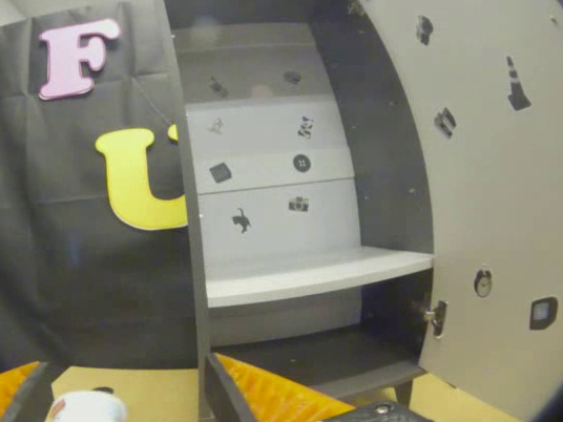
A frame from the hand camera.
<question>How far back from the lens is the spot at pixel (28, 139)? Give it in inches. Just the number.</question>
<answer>29.3</answer>
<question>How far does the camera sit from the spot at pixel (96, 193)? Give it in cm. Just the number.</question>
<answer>79.2</answer>
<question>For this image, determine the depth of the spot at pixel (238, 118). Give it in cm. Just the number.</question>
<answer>75.0</answer>
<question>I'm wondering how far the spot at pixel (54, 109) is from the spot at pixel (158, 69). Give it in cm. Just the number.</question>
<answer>36.1</answer>
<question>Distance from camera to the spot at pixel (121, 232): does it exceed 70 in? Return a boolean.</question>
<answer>False</answer>
